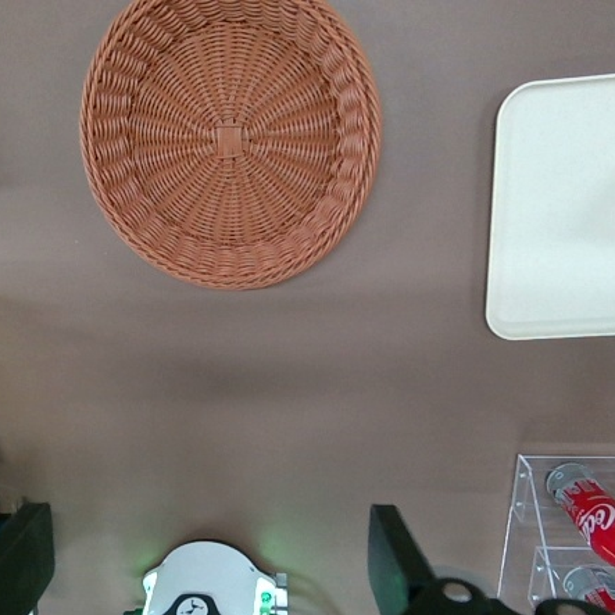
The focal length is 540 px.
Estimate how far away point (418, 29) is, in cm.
51.8
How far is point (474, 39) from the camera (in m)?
0.516
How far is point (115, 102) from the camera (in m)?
0.541
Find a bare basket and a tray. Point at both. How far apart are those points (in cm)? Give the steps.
Bare basket: at (231, 140), depth ≈ 55.6 cm
Tray: at (585, 207), depth ≈ 55.6 cm
Offset across the image ≈ 37.4 cm
Depth offset = 55.6 − 55.6 = 0.0 cm
Distance = √(offset across the image² + depth offset²) = √(37.4² + 0.0²) = 37.4 cm
